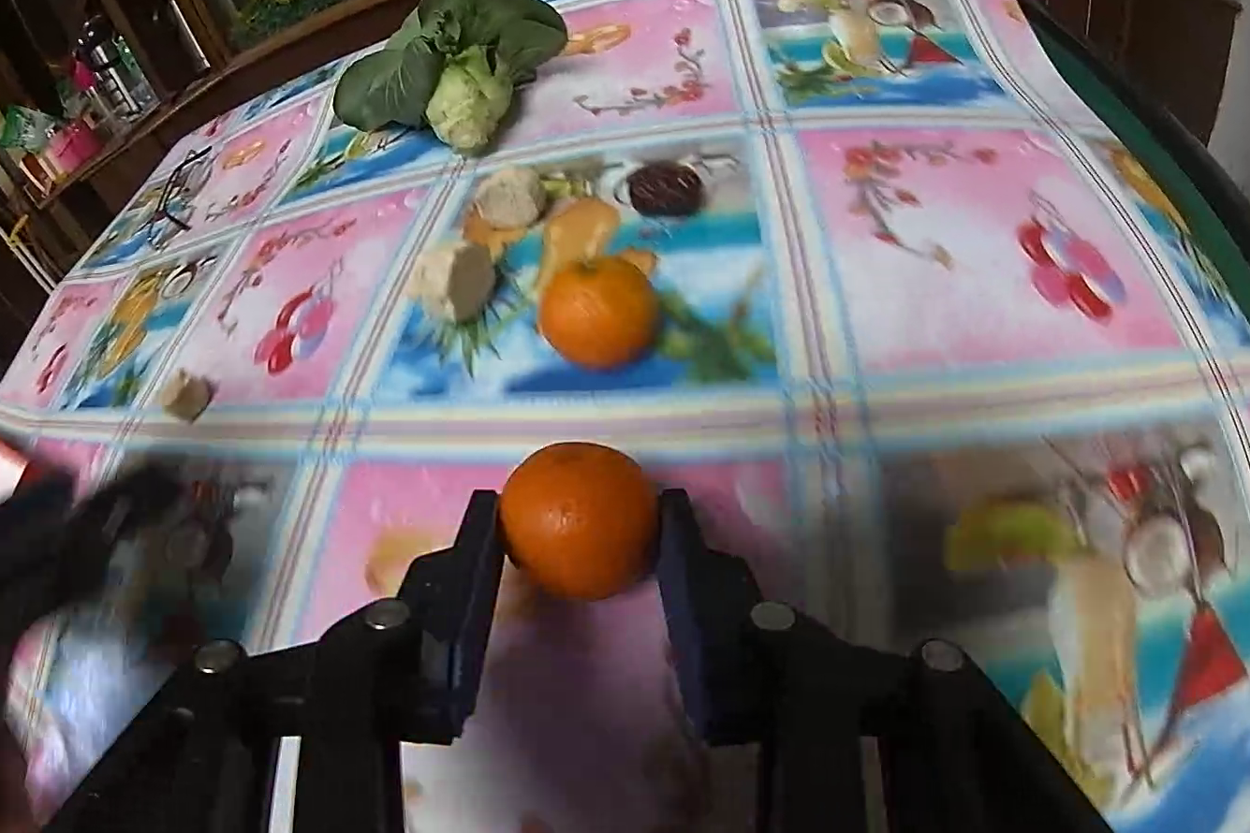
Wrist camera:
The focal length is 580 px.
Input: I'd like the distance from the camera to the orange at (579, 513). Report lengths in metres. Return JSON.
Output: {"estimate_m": 0.094}
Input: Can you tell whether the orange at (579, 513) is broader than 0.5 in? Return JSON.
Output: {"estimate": true}
